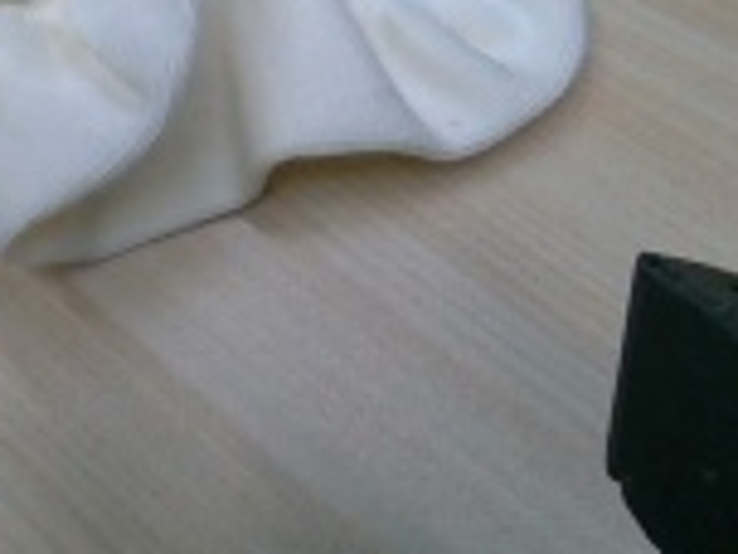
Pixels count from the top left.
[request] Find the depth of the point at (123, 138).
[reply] 0.135 metres.
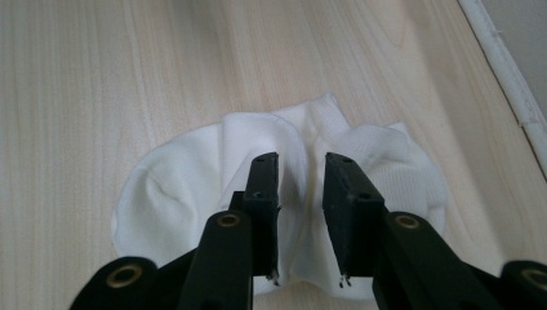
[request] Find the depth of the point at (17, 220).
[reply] 0.141 metres.
